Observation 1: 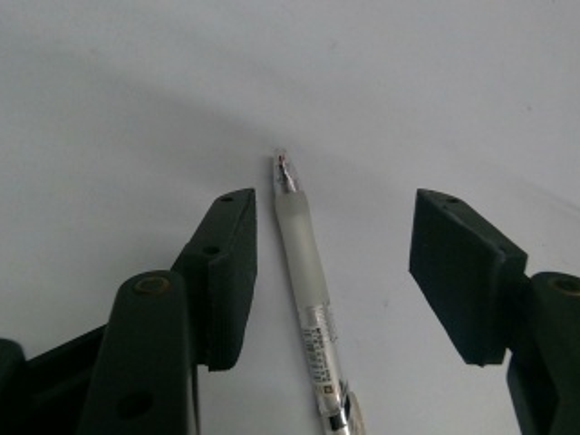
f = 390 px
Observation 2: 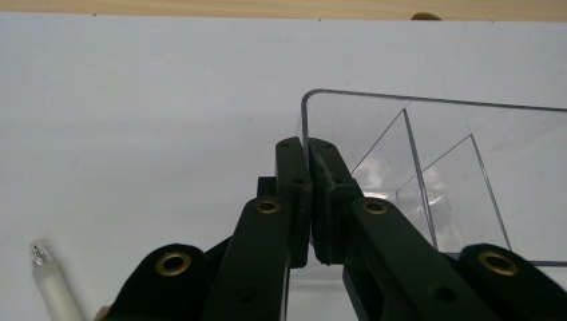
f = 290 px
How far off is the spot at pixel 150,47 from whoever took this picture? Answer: 23.9 centimeters.
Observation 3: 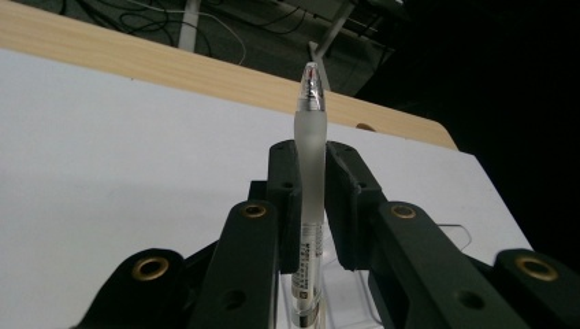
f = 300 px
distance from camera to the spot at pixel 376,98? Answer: 138.3 centimeters.
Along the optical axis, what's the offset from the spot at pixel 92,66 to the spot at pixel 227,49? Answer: 112.7 centimeters.
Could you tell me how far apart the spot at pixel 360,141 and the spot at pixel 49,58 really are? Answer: 37.4 centimeters.
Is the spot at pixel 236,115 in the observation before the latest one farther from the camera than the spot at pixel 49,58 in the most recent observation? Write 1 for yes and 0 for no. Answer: 0
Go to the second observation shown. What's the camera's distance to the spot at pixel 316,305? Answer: 17.9 centimeters.
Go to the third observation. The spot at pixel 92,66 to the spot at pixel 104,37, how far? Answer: 5.3 centimeters.
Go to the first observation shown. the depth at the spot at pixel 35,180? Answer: 11.3 centimeters.
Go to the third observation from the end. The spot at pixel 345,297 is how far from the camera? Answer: 15.0 centimeters.
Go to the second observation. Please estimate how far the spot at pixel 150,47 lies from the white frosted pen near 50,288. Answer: 18.3 centimeters.
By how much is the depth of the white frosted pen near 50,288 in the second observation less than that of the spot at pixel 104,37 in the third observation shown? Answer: 19.1 centimeters.
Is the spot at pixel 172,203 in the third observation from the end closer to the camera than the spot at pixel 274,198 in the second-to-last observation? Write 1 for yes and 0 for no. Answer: 0
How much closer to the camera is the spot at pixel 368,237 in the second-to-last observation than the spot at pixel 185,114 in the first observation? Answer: 6.7 centimeters.
